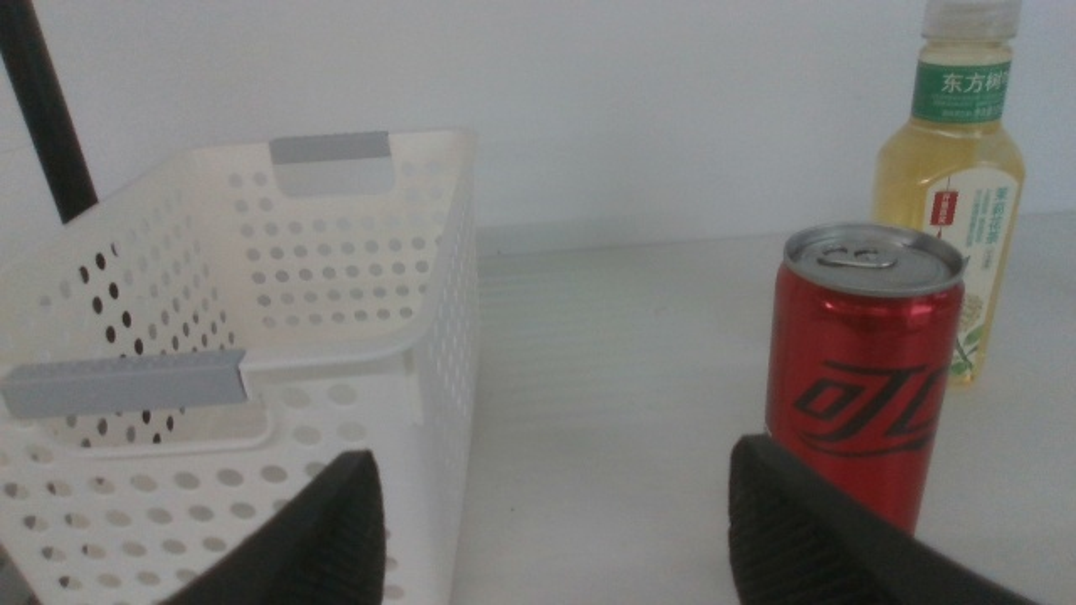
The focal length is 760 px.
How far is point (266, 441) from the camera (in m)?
0.230
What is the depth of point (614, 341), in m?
0.506
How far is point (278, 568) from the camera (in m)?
0.082
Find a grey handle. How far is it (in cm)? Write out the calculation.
Location: (330, 150)
Edges: (271, 152), (387, 144)
Span in the image = √((387 − 271)² + (152 − 144)²) = 116 px
Actual span ≈ 6.8 cm
Depth = focal length × actual span / span in the image = 760 × 6.8 / 116 = 44.6 cm
